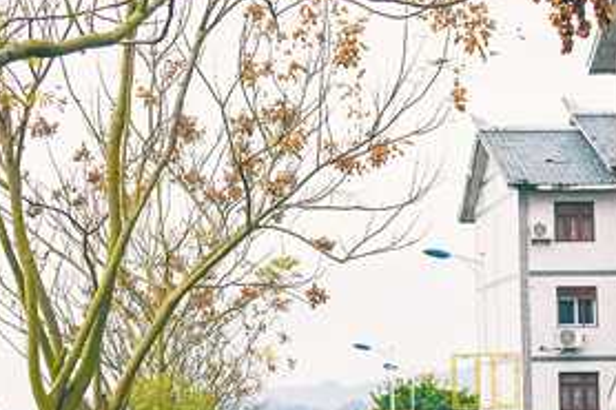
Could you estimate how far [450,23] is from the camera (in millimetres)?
8834

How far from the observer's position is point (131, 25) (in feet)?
19.8

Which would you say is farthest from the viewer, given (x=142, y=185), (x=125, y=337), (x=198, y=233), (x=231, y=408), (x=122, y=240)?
(x=231, y=408)

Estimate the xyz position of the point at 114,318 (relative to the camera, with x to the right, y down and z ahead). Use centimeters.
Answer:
(-365, 213, 2450)

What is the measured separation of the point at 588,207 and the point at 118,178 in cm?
3521

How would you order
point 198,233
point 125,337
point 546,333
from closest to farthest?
point 198,233 → point 125,337 → point 546,333

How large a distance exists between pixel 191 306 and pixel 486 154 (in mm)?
26894

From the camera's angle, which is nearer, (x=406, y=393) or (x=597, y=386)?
(x=597, y=386)

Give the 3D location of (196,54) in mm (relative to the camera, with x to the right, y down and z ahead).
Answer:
(-1050, -1407, 12387)

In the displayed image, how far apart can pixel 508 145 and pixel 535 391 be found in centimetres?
871

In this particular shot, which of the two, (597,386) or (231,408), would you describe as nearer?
(231,408)

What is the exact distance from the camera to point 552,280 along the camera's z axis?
1767 inches

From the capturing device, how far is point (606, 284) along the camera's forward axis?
45.3 m

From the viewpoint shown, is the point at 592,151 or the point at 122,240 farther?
the point at 592,151

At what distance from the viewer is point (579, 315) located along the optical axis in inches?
1781

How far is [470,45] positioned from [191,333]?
22.2m

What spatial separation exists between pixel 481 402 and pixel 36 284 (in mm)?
39002

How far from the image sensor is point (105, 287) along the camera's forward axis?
1024 centimetres

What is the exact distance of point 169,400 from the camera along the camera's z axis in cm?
1871

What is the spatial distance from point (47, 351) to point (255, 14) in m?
4.42

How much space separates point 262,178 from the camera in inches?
560

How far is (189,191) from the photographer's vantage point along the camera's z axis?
19885 mm

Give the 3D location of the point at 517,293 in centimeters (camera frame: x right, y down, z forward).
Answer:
(728, 308, 4525)
